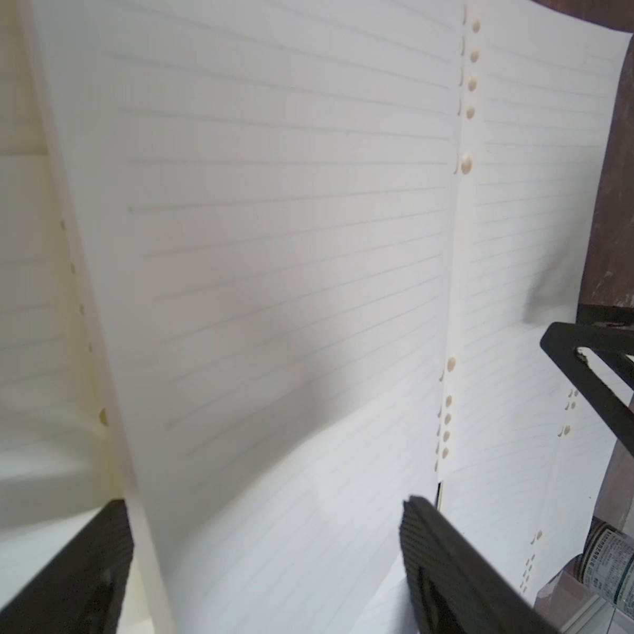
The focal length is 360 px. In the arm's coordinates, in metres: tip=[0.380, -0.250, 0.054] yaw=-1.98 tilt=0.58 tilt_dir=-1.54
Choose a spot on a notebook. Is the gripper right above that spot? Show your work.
Notebook: at (328, 170)
Spot straight below the gripper: (216, 448)
Gap right in the picture ≈ 0.027 m
Gap up in the picture ≈ 0.085 m
Picture right, in the arm's axes = (cos(yaw), sin(yaw)) = (cos(-1.98), sin(-1.98)) = (-0.398, -0.917)
Picture up, in the arm's axes = (-sin(yaw), cos(yaw)) = (0.917, -0.398)
Move = gap right × picture right + gap up × picture up = 0.027 × (-0.398, -0.917) + 0.085 × (0.917, -0.398) = (0.067, -0.059) m
Target = tip + move = (0.380, -0.250) + (0.067, -0.059) = (0.447, -0.309) m
Distance to move = √(0.067² + (-0.059)²) = 0.089 m
Lined up (within 0.02 m)? 0.089 ≥ 0.02, so no
